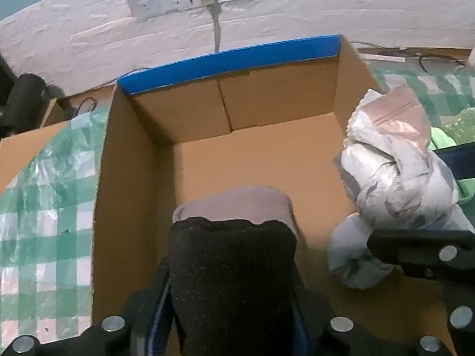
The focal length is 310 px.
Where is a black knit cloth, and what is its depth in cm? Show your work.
Position in the image: (232, 272)
Opposite edges: (170, 295), (291, 300)
Span in the image = sqrt((291 - 170)^2 + (300 - 295)^2) = 121 px
Physical span ≈ 3.7 cm
Distance from the camera = focal length * physical span / span in the image = 310 * 3.7 / 121 = 9.5 cm
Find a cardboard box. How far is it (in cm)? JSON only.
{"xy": [201, 127], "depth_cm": 34.1}
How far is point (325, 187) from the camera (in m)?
0.30
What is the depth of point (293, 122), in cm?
34.5
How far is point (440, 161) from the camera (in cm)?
11.6
